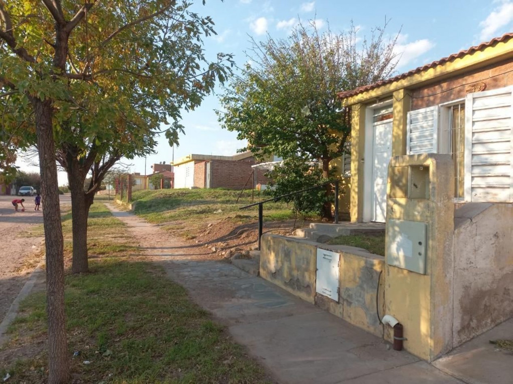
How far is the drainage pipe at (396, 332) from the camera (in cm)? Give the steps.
Endpoints: (385, 314), (401, 350)
Physical span ≈ 38.7 cm
Span in pixels = √((401 − 385)² + (350 − 314)²) = 39 px
Focal length ≈ 400 px
Depth = focal length × physical span / span in pixels = 400 × 38.7 / 39 = 396.9 cm
